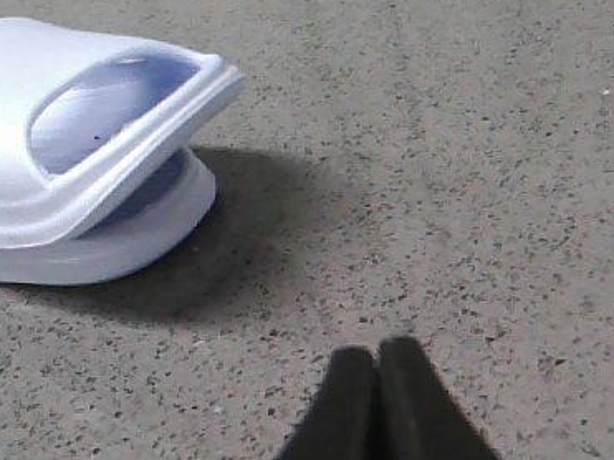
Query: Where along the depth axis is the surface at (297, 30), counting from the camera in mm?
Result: 464 mm
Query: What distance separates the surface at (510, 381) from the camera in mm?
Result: 240 mm
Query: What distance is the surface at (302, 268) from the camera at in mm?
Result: 306 mm
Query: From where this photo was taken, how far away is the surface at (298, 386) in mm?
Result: 264 mm
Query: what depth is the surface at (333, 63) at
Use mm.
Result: 422 mm
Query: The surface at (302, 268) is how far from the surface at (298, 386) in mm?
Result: 55 mm
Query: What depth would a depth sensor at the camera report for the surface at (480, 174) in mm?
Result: 317 mm
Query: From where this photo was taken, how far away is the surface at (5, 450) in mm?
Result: 282 mm
